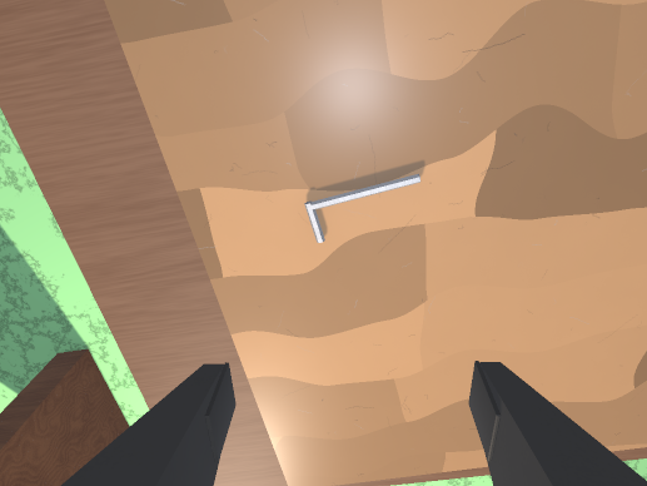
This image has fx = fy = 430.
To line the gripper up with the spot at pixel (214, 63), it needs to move 70 mm to the left.
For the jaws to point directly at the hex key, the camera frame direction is up.
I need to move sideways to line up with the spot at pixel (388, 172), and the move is 22 mm to the right.
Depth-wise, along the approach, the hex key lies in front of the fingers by 137 mm.
